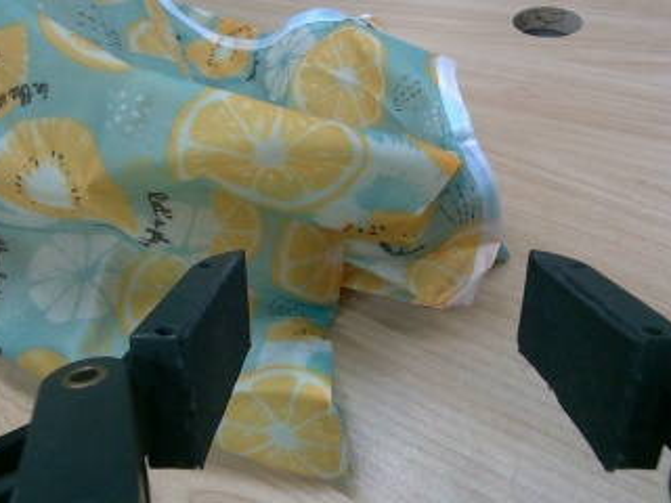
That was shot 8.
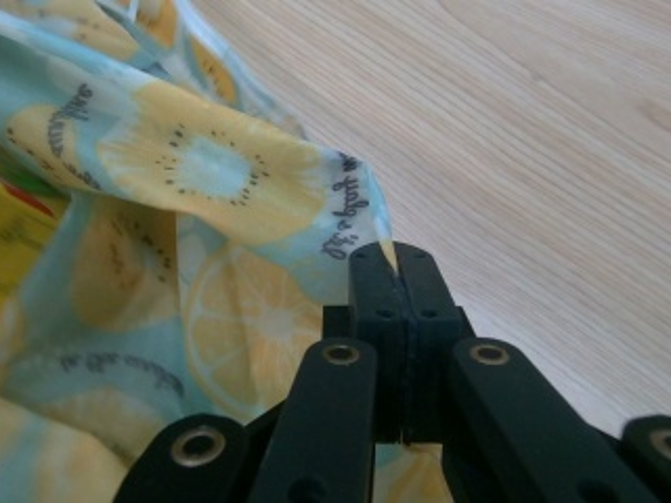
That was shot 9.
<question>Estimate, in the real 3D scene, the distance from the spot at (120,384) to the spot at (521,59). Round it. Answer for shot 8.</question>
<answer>The 3D distance between the spot at (120,384) and the spot at (521,59) comes to 33 centimeters.</answer>
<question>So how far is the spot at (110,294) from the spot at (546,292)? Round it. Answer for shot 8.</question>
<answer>The distance of the spot at (110,294) from the spot at (546,292) is about 16 centimeters.</answer>
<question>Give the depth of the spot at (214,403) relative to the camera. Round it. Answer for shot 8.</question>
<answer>The spot at (214,403) is at a depth of 8 centimeters.</answer>
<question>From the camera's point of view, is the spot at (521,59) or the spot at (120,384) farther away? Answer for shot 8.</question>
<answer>Looking at the spot at (120,384) and the spot at (521,59), the one further back is the spot at (521,59).</answer>
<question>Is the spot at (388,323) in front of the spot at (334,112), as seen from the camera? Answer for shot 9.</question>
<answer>yes</answer>
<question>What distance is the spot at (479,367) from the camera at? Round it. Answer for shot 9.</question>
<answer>The camera is separated from the spot at (479,367) by 7 centimeters.</answer>
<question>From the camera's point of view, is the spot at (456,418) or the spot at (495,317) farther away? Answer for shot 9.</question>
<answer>Between the spot at (495,317) and the spot at (456,418), the object deeper in the scene is the spot at (495,317).</answer>
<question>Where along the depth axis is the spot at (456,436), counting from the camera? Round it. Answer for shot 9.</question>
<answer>The z-distance from the camera to the spot at (456,436) is 7 centimeters.</answer>
